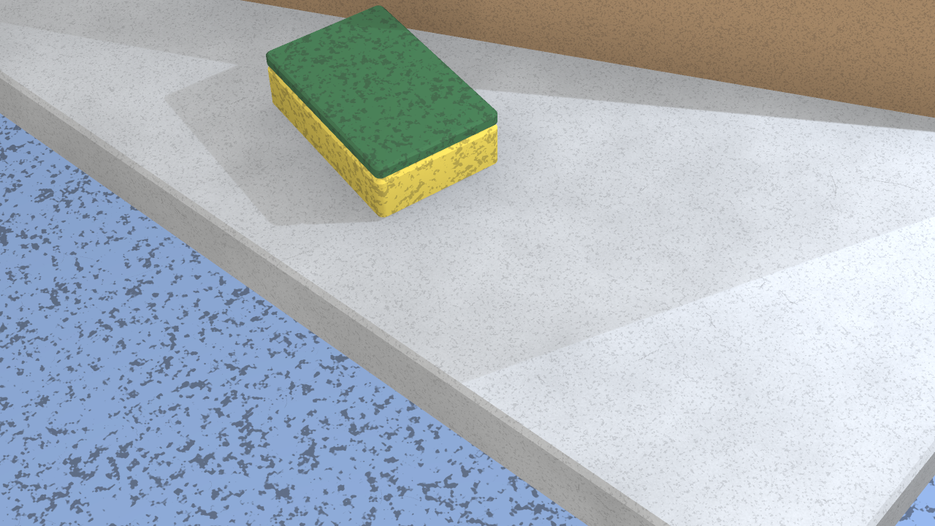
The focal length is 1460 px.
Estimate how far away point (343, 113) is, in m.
0.561
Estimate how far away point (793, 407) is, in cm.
49.6
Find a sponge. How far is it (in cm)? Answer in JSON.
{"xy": [383, 109], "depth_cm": 56.2}
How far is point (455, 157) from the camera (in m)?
0.561
